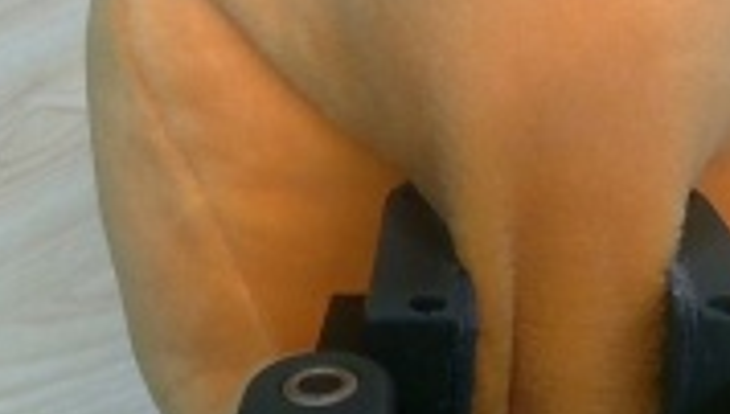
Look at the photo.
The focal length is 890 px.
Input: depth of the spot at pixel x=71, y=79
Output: Approximately 10.5 inches
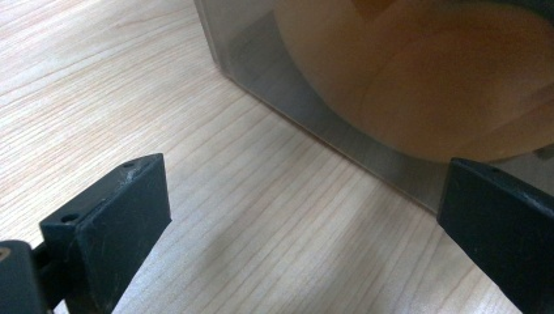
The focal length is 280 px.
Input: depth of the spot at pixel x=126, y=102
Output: Approximately 6.0 inches
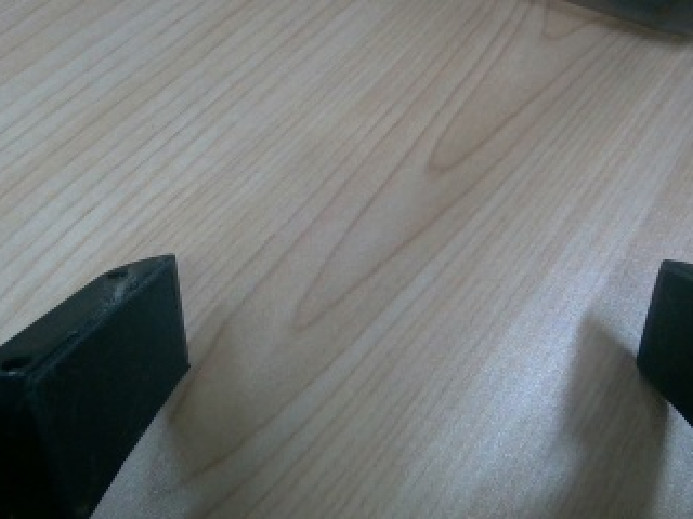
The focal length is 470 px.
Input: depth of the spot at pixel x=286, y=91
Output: Approximately 5.0 inches
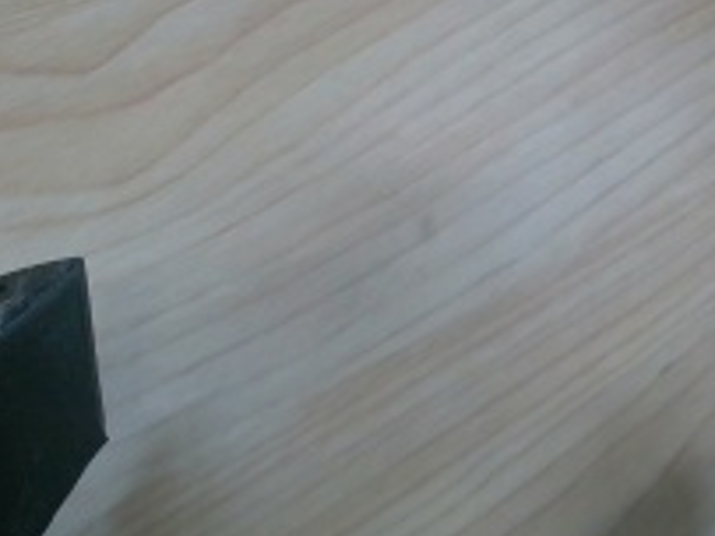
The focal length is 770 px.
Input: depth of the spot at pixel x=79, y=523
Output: Approximately 4.1 inches
